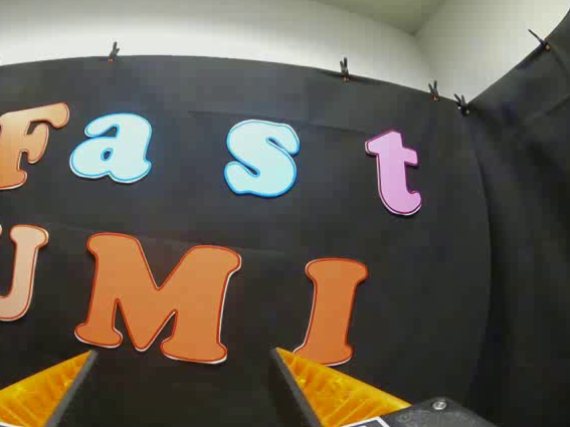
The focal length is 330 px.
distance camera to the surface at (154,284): 26.8 in
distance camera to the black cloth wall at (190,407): 23.9 in
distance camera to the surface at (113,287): 25.8 in
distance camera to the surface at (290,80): 37.2 in
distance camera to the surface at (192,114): 33.1 in
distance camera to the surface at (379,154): 36.1 in
